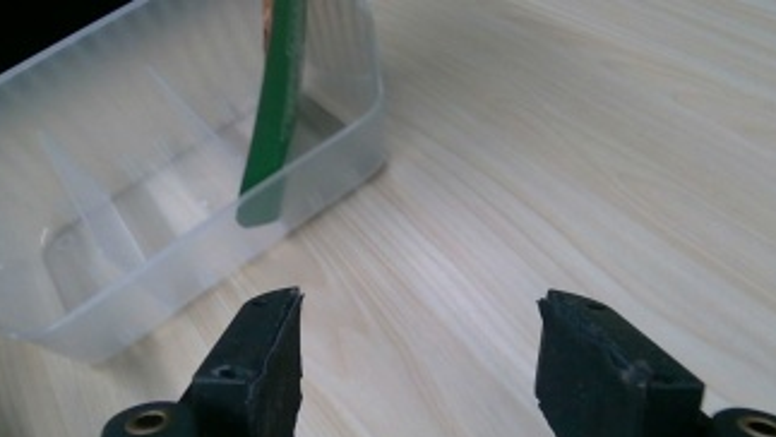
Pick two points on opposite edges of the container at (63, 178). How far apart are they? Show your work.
True size ≈ 16.3 cm
Edges: (76, 35), (216, 281)
Apparent size = √((216 − 76)² + (281 − 35)²) = 283 px
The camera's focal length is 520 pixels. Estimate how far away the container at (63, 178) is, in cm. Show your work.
Distance from the camera = focal length × true size ÷ apparent size = 520 × 16.3 ÷ 283 = 30.0 cm
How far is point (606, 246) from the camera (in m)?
0.26
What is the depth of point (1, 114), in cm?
29.2
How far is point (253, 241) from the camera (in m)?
0.29
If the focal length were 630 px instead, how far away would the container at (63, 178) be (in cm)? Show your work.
Distance from the camera = focal length × true size ÷ apparent size = 630 × 16.3 ÷ 283 = 36.3 cm
